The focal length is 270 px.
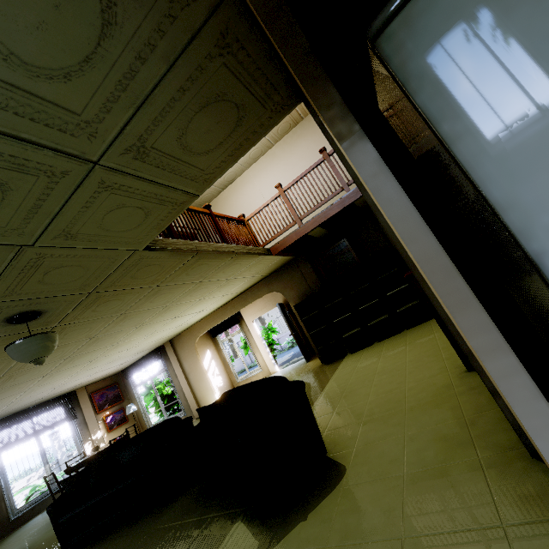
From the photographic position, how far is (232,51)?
1.57 meters

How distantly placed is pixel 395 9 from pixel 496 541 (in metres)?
2.33

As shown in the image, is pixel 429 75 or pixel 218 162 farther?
pixel 218 162

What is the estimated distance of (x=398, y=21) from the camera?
108cm

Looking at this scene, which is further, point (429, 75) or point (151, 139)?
point (151, 139)

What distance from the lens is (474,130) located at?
99cm

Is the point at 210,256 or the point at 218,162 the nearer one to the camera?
the point at 218,162

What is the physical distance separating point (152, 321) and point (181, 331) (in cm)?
326

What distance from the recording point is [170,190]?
2.40 m

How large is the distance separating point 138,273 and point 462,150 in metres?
3.60

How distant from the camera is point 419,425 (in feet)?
7.91

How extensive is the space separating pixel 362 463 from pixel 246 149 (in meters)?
2.87

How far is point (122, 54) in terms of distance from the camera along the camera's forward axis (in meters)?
1.33

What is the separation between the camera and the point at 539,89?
0.89 metres

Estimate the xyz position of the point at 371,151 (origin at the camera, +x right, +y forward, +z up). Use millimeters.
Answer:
(392, 1114, 500)

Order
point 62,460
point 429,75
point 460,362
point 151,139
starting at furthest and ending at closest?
point 62,460
point 460,362
point 151,139
point 429,75

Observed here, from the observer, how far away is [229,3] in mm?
1352

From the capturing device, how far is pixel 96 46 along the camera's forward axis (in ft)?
4.10

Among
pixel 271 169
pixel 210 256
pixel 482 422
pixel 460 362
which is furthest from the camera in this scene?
pixel 271 169

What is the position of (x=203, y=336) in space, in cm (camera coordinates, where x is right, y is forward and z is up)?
(-289, 1122, -254)

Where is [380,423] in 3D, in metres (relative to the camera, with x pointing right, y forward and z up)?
(1.08, 2.80, -1.52)

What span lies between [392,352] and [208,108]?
4758mm

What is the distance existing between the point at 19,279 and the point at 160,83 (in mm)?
2240
